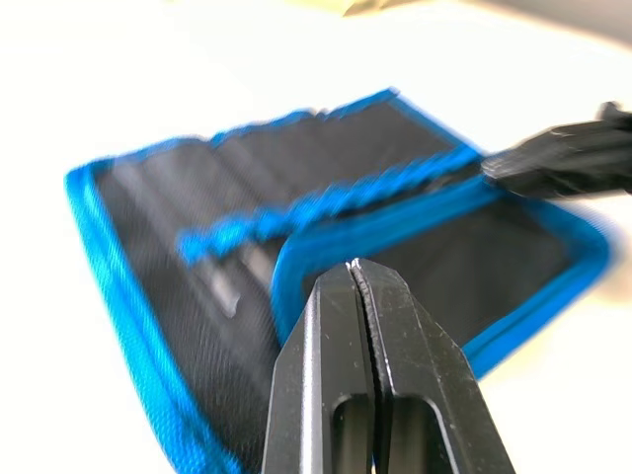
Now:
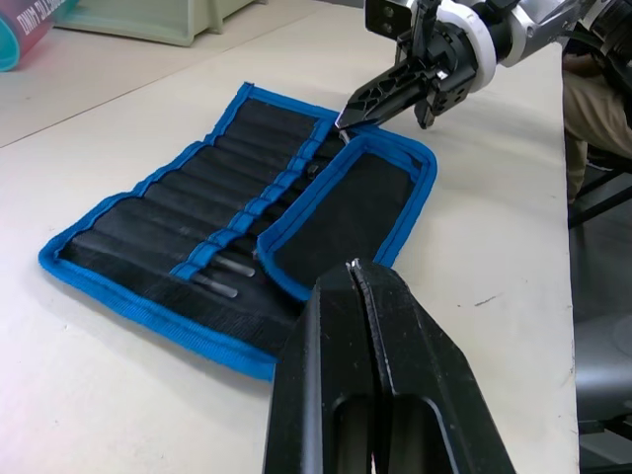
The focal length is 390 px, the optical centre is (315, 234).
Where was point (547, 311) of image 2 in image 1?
out of view
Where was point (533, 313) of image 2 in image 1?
out of view
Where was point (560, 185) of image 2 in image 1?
out of view
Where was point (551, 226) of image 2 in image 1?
out of view
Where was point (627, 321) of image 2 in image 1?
out of view
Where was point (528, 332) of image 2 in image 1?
out of view
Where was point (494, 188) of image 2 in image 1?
out of view
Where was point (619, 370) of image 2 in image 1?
out of view
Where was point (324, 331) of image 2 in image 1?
on the gripper
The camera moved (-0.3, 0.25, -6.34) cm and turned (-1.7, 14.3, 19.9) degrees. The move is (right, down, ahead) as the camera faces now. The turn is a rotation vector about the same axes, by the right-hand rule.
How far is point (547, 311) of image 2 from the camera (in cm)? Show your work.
In image 1: out of view, so can't triangulate
Estimated depth ≈ 20.1 cm
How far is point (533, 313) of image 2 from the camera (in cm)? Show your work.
In image 1: out of view, so can't triangulate
Estimated depth ≈ 19.9 cm
